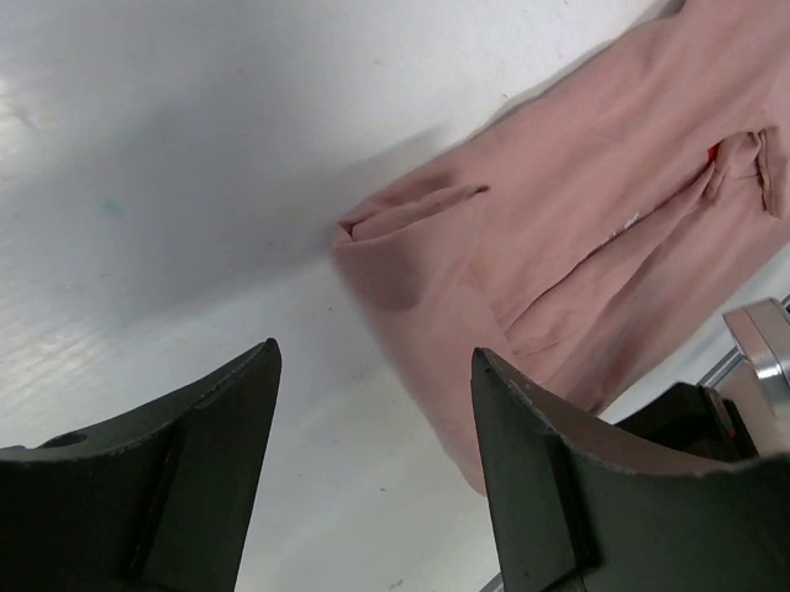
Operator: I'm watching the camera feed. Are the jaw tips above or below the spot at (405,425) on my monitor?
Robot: above
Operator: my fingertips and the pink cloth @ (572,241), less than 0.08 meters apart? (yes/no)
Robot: no
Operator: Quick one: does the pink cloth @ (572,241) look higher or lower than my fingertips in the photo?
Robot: higher
